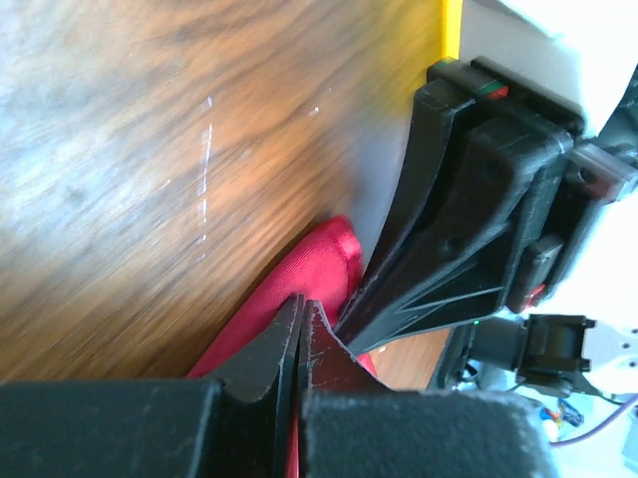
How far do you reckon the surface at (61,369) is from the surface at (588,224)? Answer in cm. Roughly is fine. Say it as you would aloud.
Sixteen centimetres

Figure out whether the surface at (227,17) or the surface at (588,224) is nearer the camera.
The surface at (227,17)

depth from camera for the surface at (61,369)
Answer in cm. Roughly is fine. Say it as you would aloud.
Eight centimetres

